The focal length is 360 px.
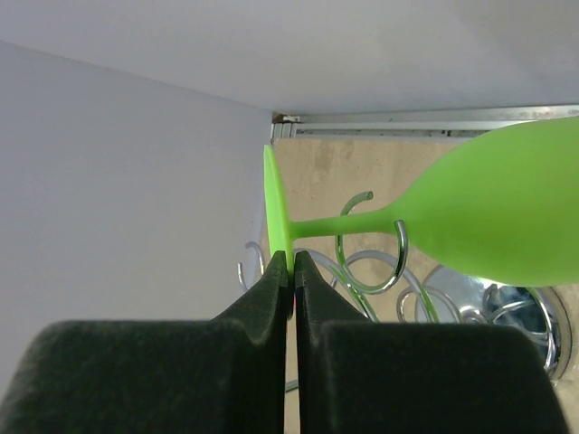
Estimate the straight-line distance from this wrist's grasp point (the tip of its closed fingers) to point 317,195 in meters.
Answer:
0.437

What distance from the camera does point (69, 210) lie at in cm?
53.9

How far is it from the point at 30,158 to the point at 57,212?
0.278ft

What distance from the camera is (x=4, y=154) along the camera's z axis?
48.3 cm

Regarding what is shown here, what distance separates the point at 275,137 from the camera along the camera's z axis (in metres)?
0.701

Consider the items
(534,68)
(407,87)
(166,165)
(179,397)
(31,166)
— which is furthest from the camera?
(166,165)

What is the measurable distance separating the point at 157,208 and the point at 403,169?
41.2 centimetres

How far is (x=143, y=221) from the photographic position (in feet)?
1.989

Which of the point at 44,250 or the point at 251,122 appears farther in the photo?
the point at 251,122

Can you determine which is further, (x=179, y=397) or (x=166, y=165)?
(x=166, y=165)

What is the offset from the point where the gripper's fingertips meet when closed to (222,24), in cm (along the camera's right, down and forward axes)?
(-6.6, -19.6, 17.2)

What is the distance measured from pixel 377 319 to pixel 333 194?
0.642ft

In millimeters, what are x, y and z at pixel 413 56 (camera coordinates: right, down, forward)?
(111, -155, 331)

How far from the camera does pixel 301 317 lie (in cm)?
8.1

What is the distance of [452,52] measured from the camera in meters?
0.310

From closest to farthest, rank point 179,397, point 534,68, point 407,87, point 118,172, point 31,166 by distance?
point 179,397 < point 534,68 < point 407,87 < point 31,166 < point 118,172

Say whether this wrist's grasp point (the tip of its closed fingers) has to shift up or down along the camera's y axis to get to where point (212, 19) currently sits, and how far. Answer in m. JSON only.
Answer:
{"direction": "up", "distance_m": 0.196}

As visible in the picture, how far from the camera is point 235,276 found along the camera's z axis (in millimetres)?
731

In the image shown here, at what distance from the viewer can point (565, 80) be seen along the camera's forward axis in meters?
0.309

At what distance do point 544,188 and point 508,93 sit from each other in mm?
300

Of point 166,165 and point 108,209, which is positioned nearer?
point 108,209

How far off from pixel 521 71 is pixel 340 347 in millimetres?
373

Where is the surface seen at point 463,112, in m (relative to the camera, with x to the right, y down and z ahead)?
(0.200, -0.130, 0.419)

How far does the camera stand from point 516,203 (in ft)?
0.408

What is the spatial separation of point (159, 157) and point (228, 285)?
28.5 cm

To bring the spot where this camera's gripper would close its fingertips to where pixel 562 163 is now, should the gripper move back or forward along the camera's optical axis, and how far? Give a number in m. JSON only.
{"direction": "back", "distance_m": 0.029}

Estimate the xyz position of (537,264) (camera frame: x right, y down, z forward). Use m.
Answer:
(0.088, 0.016, 0.127)
